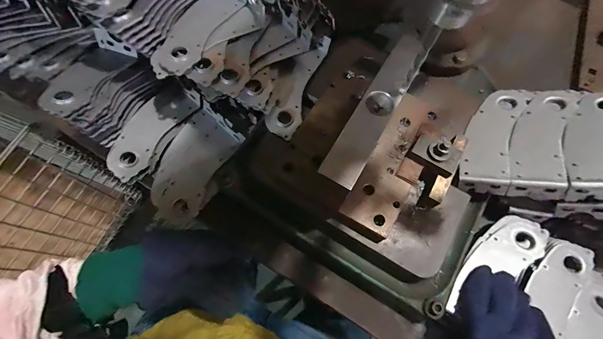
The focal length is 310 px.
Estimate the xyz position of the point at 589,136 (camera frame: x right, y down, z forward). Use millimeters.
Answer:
(385, -44, 411)

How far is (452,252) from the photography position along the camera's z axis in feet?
1.43

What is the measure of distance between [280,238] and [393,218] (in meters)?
0.17

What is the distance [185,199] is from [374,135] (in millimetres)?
309

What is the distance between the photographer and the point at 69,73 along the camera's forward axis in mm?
448

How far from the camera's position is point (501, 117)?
46.4 centimetres

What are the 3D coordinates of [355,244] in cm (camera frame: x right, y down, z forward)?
(7.9, 11.0, 45.0)

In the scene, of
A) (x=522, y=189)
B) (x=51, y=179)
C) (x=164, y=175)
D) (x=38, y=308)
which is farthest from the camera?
(x=51, y=179)

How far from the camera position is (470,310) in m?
0.38

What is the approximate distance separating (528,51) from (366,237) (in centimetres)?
54.5

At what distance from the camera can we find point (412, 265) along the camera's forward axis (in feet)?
1.30

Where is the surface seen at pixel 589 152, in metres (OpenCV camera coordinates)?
(0.373, -0.022, 0.397)

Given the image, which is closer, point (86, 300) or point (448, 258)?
point (86, 300)

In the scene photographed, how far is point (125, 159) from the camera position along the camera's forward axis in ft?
1.49

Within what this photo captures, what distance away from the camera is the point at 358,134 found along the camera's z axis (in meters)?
0.33

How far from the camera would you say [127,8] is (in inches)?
15.37

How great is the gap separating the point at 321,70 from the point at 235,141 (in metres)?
0.18

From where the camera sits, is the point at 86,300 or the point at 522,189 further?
the point at 522,189

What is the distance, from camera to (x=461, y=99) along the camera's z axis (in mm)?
492

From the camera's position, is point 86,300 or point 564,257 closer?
point 86,300

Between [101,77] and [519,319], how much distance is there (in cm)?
64.1

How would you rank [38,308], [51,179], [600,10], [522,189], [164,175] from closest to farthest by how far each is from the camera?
[38,308], [522,189], [164,175], [600,10], [51,179]

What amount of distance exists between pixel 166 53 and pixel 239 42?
102mm
